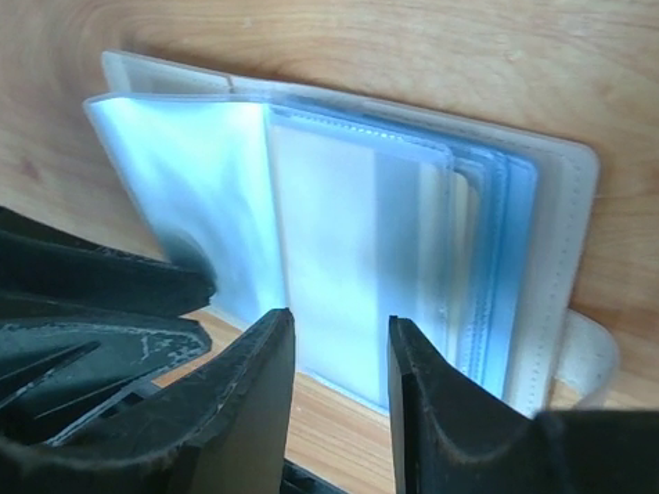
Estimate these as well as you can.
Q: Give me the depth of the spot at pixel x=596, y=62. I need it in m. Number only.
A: 0.11
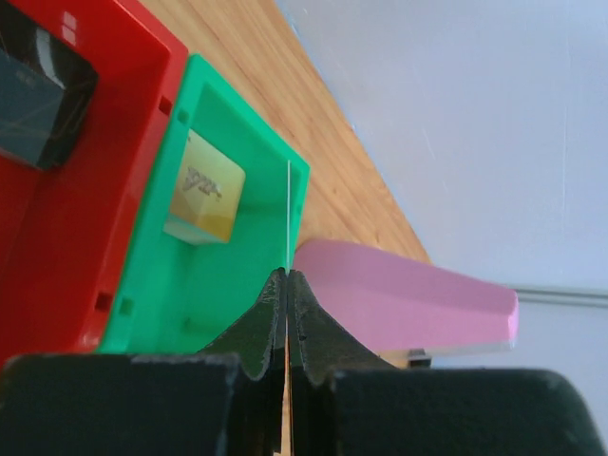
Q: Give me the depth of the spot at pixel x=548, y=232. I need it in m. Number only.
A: 0.67
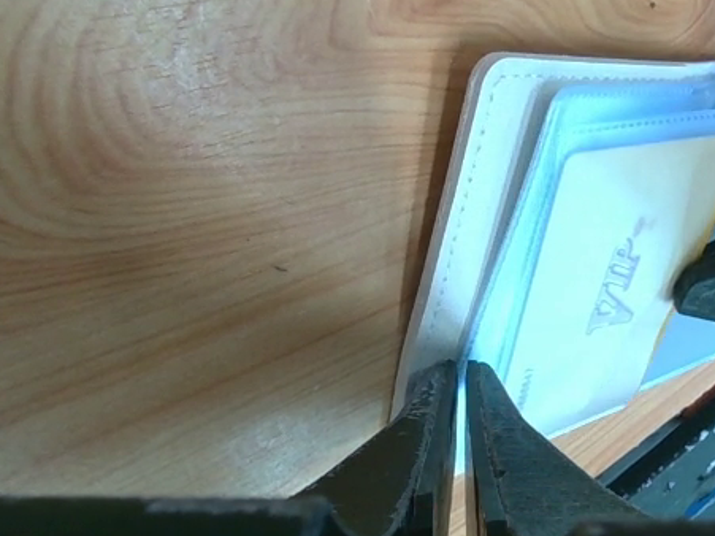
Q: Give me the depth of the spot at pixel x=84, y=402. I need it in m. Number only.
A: 0.11
